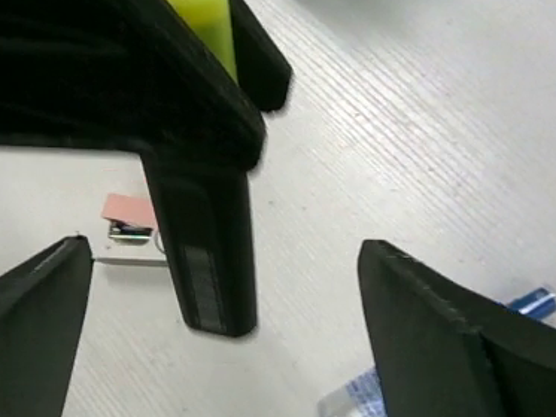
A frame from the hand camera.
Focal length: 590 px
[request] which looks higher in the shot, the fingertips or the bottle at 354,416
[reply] The fingertips are higher in the shot.
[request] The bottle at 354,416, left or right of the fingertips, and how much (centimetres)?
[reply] Around 6.9 centimetres to the right.
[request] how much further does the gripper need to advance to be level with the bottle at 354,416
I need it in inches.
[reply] Roughly 0.9 inches ahead of the tips.
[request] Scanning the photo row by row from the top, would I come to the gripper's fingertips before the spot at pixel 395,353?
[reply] Yes.
